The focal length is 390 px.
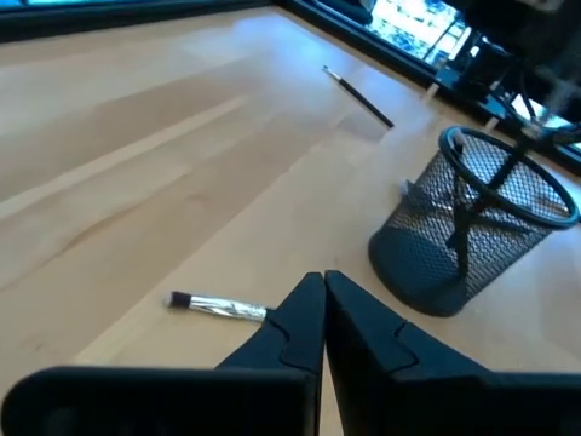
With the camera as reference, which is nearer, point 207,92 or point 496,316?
point 496,316

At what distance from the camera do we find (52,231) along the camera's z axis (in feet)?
0.67

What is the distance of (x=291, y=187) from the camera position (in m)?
0.32

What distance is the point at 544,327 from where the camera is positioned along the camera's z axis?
1.037 feet

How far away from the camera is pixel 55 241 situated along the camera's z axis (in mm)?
201

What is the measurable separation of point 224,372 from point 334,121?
16.99 inches

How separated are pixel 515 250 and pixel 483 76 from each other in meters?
0.50

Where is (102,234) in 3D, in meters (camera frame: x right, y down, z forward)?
(-0.106, 0.009, 0.216)

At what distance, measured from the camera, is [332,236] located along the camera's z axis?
11.63 inches

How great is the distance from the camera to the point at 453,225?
243 mm

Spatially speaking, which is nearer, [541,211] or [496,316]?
[541,211]

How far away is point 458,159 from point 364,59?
50.1 centimetres

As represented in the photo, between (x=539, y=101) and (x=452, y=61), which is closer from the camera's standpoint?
(x=452, y=61)

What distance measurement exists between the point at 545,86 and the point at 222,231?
836mm

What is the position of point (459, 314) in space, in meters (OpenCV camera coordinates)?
(0.122, 0.070, 0.288)

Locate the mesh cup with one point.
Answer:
[467,224]

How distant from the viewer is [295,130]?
0.40 metres

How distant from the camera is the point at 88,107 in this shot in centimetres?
29.4
